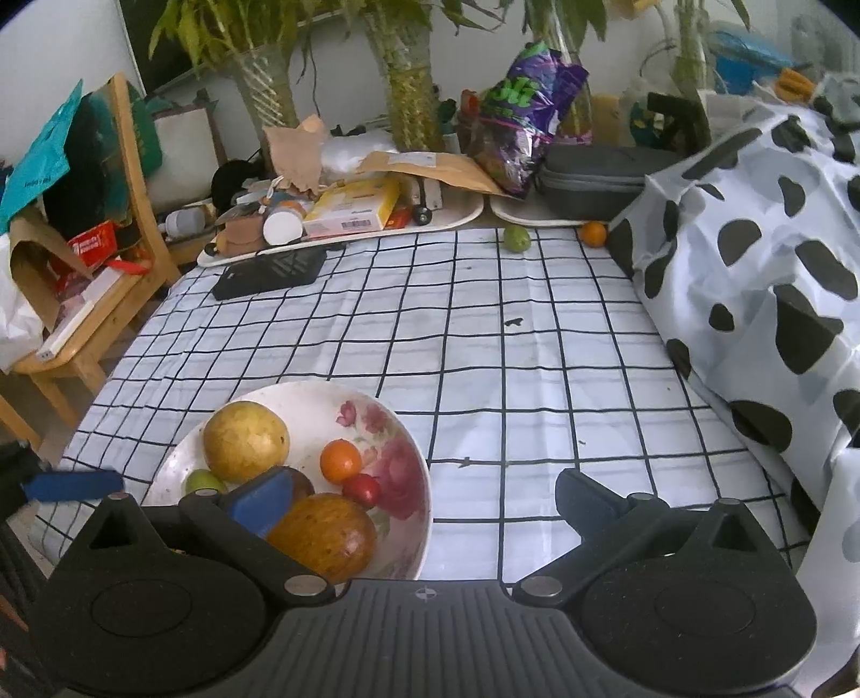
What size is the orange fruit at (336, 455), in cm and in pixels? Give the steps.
True span ≈ 2.4 cm
Edge pixels: (329, 443), (349, 477)
Span in the image = √((349 − 329)² + (477 − 443)²) = 39 px
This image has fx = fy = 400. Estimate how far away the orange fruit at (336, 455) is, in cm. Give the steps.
Distance from the camera = focal length × true span / span in the image = 400 × 2.4 / 39 = 24.6 cm
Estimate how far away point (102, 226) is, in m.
0.67
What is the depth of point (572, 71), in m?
0.37
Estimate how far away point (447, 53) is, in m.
0.78
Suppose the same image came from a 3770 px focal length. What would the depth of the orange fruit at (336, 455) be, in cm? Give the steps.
Distance from the camera = focal length × true span / span in the image = 3770 × 2.4 / 39 = 232.0 cm
